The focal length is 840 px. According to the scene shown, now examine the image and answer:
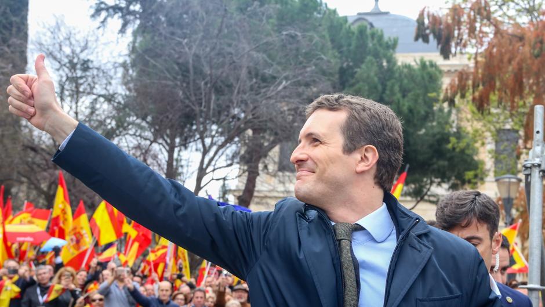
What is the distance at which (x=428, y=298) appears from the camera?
259cm

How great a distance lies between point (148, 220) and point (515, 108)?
2037 cm

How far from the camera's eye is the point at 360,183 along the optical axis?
2.89 m

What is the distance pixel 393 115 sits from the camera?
3.02 metres

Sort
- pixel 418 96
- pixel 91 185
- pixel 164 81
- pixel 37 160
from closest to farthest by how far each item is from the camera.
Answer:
pixel 91 185
pixel 164 81
pixel 37 160
pixel 418 96

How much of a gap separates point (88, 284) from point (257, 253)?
38.2 feet

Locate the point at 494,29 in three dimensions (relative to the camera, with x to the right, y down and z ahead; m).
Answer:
(4.84, -2.71, 18.27)

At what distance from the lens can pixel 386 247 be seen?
277cm

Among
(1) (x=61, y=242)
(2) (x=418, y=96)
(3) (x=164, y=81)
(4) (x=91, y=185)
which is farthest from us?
(2) (x=418, y=96)

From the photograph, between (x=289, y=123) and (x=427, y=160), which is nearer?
(x=289, y=123)

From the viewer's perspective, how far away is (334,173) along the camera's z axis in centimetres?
283

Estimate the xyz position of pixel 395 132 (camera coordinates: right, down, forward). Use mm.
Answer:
(438, -77, 2994)

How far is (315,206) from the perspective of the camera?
2844mm

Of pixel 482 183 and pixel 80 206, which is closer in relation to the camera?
pixel 80 206

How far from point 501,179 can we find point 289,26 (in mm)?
9472

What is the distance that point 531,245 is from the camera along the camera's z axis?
15.7 ft

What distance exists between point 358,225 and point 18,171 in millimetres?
22386

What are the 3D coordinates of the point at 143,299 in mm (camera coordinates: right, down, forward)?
(-1852, 2097, 12023)

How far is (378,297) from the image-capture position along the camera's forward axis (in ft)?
8.69

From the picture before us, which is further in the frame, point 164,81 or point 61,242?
point 164,81

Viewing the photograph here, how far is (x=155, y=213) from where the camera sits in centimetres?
265

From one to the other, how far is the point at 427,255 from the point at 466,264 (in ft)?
0.53

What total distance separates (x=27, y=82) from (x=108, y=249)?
15038 millimetres
